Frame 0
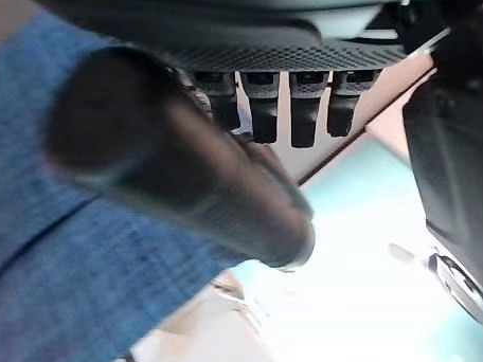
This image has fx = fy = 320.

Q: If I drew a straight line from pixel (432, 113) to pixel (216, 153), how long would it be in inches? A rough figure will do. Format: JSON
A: {"value_in": 3}
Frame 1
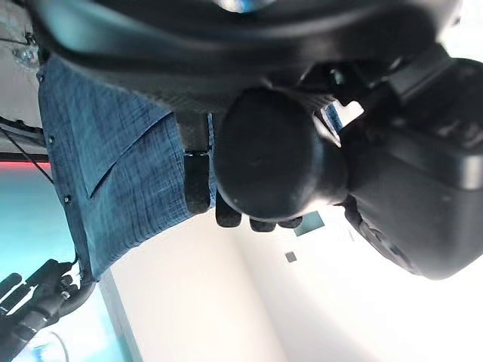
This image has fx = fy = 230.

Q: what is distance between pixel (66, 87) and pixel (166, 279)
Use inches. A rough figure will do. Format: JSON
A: {"value_in": 51}
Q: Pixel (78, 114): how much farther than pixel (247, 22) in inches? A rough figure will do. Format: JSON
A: {"value_in": 12}
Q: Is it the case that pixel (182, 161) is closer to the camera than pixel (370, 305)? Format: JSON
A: {"value": true}
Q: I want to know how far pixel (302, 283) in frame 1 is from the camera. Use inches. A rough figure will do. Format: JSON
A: {"value_in": 66}
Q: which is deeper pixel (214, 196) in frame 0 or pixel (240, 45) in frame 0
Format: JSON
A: {"value": "pixel (214, 196) in frame 0"}
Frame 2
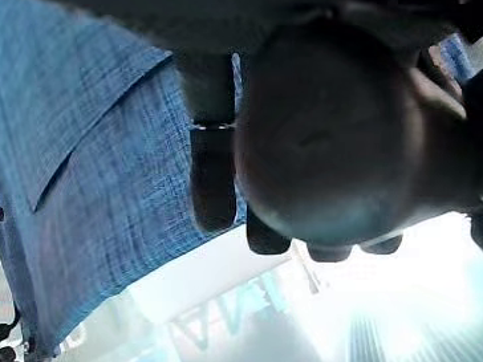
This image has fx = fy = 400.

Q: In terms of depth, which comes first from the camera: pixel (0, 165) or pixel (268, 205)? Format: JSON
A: {"value": "pixel (268, 205)"}
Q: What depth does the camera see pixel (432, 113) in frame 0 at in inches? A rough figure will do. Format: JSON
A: {"value_in": 2}
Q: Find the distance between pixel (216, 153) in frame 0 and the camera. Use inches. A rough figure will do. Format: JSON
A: {"value_in": 4}
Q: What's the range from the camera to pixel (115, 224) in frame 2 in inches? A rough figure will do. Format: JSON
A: {"value_in": 11}
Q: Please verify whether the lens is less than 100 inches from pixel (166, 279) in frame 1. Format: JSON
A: {"value": true}
